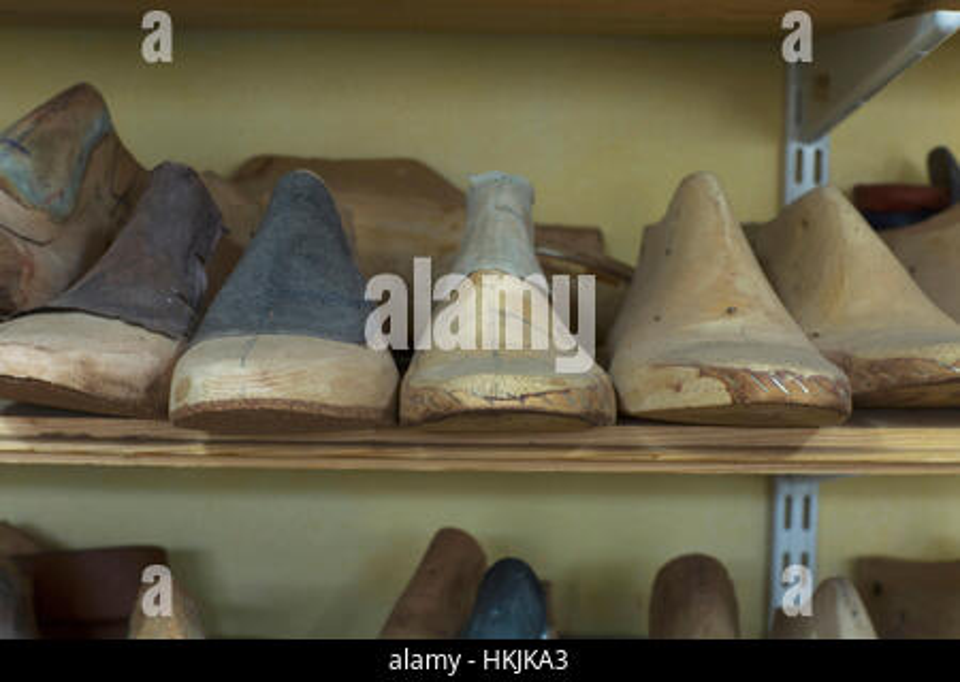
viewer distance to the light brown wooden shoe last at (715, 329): 55.0 cm
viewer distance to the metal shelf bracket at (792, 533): 75.7 cm
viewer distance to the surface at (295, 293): 55.7 cm
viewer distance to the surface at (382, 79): 74.4 cm
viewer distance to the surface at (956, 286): 62.2 cm
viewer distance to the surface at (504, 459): 52.9 cm
